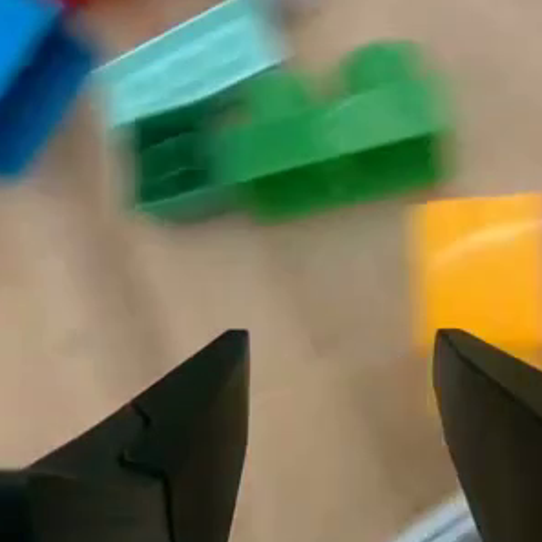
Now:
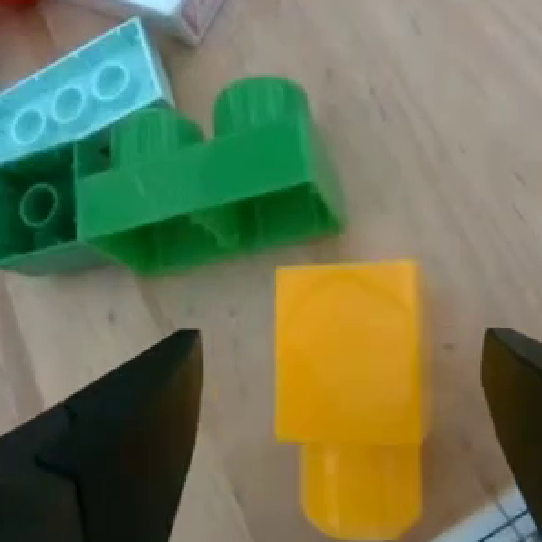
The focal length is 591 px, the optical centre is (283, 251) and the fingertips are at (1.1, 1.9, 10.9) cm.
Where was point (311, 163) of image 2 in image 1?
[435, 114]
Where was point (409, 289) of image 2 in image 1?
[539, 216]
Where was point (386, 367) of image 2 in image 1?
[517, 287]
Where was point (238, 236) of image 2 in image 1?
[354, 183]
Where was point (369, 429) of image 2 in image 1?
[513, 332]
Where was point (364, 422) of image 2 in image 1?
[506, 326]
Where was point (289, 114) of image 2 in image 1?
[414, 72]
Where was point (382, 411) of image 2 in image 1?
[521, 319]
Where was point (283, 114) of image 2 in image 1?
[410, 72]
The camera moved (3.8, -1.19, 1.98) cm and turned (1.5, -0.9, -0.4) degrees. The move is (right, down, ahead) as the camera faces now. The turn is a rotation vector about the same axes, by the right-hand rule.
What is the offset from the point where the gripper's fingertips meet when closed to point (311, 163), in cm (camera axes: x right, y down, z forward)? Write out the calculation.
Same point in image 1: (435, 114)
Lens distortion: small
Without the rotation = (435, 114) rotated by (-1.5, 0.9, 0.4) degrees = (445, 131)
Parallax in x = 445 - 311 = 134 px
Pixels from centre = 445 - 283 = 162 px
Depth = (focal length * move right - pixels from centre * move ahead) / parallax = (591 * 3.8 - 162 * 1.98) / 134 = (2245.8 - 320.76) / 134 = 1925.04 / 134 = 14.4 cm
Right of the camera = (x - centre x) * depth / focal length = (311 - 283) * 14.4 / 591 = 0.7 cm
Down from the camera = (y - centre y) * depth / focal length = (163 - 251) * 14.4 / 591 = -2.1 cm
Offset = (right, down, depth) - fingertips = (0.7, -2.1, 14.4) - (1.1, 1.9, 10.9) = (-0.4, -4.0, 3.5) cm
Between the fingers? no
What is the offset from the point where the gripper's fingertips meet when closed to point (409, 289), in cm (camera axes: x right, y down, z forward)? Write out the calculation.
Same point in image 1: (539, 216)
Lens distortion: small
Without the rotation = (539, 216) rotated by (-1.5, 0.9, 0.4) degrees = (550, 233)
Parallax in x = 550 - 409 = 141 px
Pixels from centre = 550 - 283 = 267 px
Depth = (focal length * move right - pixels from centre * move ahead) / parallax = (591 * 3.8 - 267 * 1.98) / 141 = (2245.8 - 528.66) / 141 = 1717.14 / 141 = 12.2 cm
Right of the camera = (x - centre x) * depth / focal length = (409 - 283) * 12.2 / 591 = 2.6 cm
Down from the camera = (y - centre y) * depth / focal length = (289 - 251) * 12.2 / 591 = 0.8 cm
Offset = (right, down, depth) - fingertips = (2.6, 0.8, 12.2) - (1.1, 1.9, 10.9) = (1.5, -1.1, 1.3) cm
Between the fingers? no
